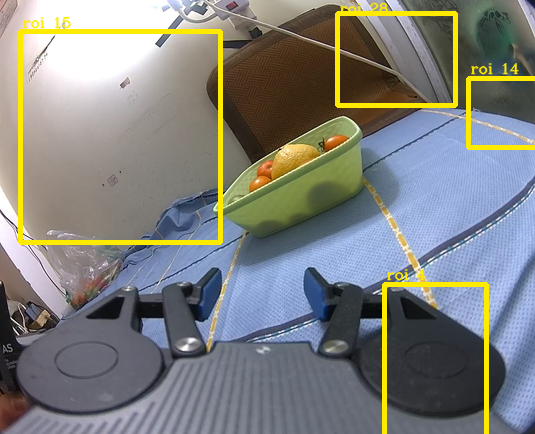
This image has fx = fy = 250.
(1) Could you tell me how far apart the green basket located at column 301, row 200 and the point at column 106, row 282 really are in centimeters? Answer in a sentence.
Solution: The Euclidean distance from the green basket located at column 301, row 200 to the point at column 106, row 282 measures 60.7 cm.
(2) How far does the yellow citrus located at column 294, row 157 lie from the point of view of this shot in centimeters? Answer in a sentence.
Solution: The yellow citrus located at column 294, row 157 appears at a camera distance of 26.5 cm.
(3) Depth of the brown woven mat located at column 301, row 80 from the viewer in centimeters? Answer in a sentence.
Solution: The brown woven mat located at column 301, row 80 has a depth from the camera of 46.1 cm.
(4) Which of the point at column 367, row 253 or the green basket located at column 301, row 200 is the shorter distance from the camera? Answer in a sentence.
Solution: Between the green basket located at column 301, row 200 and the point at column 367, row 253, the nearer to the camera turns out to be the point at column 367, row 253.
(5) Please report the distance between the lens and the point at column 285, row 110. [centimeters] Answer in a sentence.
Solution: The point at column 285, row 110 is at a depth of 49.0 cm.
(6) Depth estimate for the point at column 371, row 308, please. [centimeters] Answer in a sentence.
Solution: The point at column 371, row 308 lies at roughly 8.4 cm from the camera.
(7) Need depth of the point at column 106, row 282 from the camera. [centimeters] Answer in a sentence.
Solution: The range from the camera to the point at column 106, row 282 is 57.1 cm.
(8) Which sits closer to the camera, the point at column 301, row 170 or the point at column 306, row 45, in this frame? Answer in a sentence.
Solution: Depth-wise, of the point at column 301, row 170 and the point at column 306, row 45, the nearer is the point at column 301, row 170.
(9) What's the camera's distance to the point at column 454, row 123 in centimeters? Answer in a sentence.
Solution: The point at column 454, row 123 has a depth from the camera of 21.5 cm.
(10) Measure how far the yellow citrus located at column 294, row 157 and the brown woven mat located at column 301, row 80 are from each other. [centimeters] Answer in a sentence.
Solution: The brown woven mat located at column 301, row 80 lies at a distance from the yellow citrus located at column 294, row 157 of about 29.5 cm.
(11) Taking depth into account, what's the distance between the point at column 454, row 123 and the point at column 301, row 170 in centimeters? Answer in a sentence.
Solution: As the crow flies, the point at column 454, row 123 to the point at column 301, row 170 is 20.6 cm.
